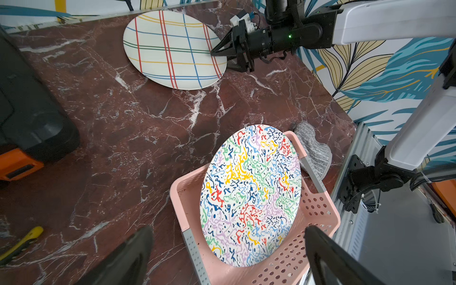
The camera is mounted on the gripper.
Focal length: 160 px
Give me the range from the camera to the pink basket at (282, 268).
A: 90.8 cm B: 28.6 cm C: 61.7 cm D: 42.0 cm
B
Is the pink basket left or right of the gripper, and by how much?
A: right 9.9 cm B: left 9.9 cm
A
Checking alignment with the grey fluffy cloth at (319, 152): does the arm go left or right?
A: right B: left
A
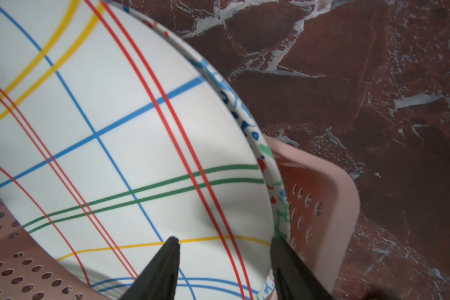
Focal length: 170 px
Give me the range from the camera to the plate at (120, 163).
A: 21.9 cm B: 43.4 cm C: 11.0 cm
C
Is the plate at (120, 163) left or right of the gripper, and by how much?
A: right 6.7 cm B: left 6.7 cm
B
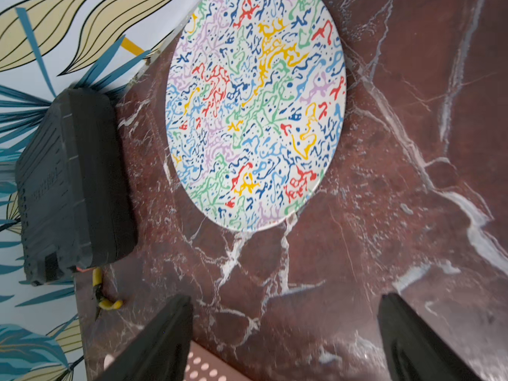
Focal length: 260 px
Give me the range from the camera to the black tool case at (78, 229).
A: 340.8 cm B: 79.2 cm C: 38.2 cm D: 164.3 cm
C
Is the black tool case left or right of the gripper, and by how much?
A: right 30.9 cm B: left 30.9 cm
B
